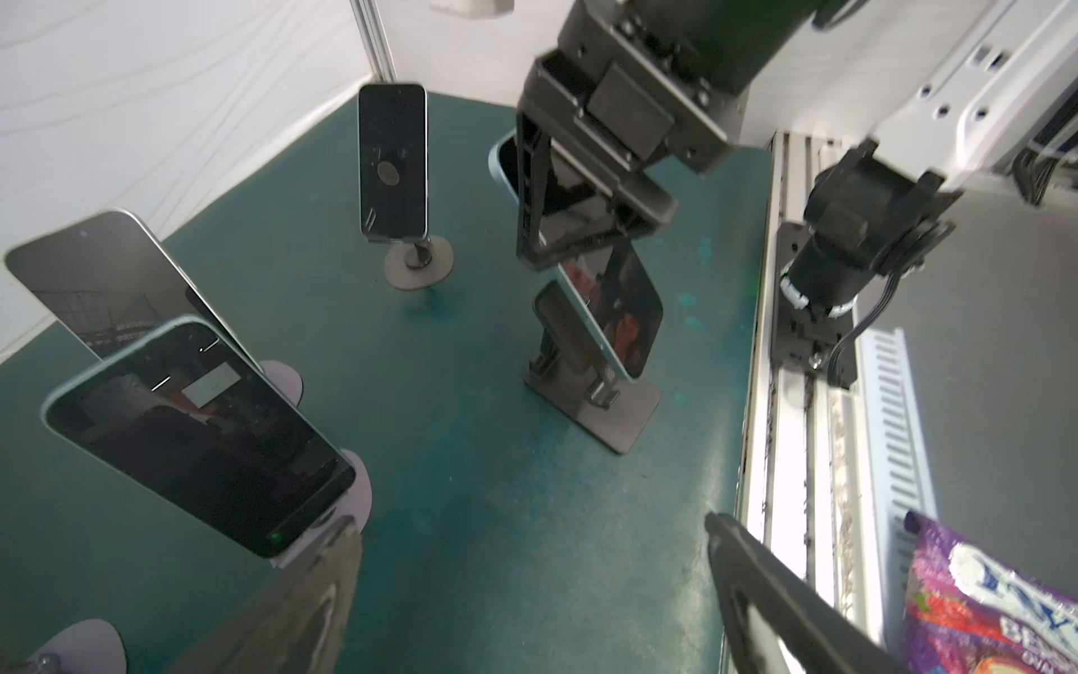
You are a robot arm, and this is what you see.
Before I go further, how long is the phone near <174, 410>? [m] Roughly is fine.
Probably 0.14 m.
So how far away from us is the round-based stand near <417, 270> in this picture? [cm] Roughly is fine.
44 cm or so.
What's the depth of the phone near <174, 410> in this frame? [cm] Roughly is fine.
Depth: 19 cm.
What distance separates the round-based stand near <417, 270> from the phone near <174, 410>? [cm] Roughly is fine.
Somewhere around 27 cm.
